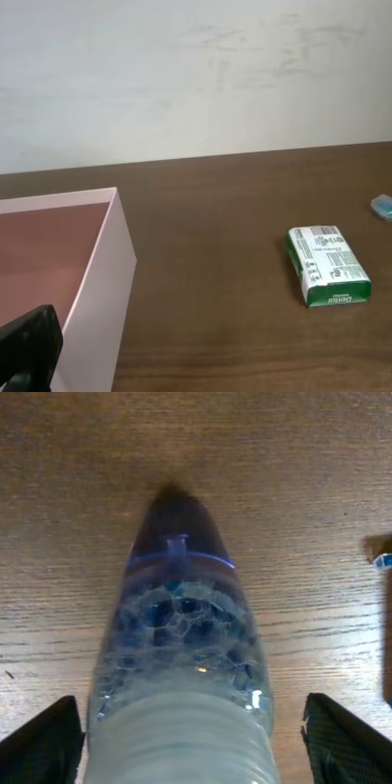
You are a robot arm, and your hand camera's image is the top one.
Input: How far forward along the tool axis does the packet @ (327, 264) sit relative to the gripper's fingertips, in inches?
Output: 7.6 inches
Input: Tell me whether the packet @ (327, 264) is left or right of the end effector.
Output: right
